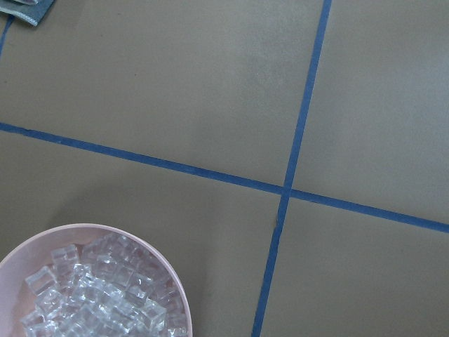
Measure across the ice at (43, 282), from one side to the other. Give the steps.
Physical size ≈ 2.1 cm
Opposite edges: (36, 273), (47, 288)
Apparent size = √((47 - 36)² + (288 - 273)²) = 19 px
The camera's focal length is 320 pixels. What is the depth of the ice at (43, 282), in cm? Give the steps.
Distance from the camera = focal length · physical size / apparent size = 320 · 2.1 / 19 = 35.4 cm
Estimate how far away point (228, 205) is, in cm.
39.6
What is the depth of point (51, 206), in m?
0.401
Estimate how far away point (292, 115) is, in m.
0.406
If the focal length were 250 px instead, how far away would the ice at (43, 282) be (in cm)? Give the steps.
Distance from the camera = focal length · physical size / apparent size = 250 · 2.1 / 19 = 27.6 cm
